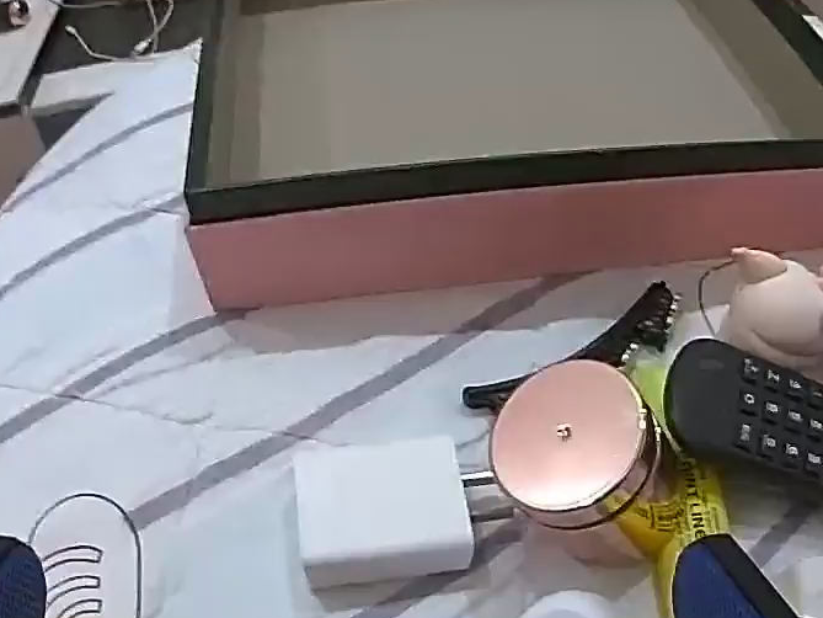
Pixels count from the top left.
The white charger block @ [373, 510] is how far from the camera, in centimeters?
approx. 21.3cm

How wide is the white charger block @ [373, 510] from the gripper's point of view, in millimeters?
approx. 49mm

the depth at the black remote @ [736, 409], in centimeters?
approx. 21.5cm

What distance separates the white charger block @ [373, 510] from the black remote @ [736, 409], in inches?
approx. 4.6in

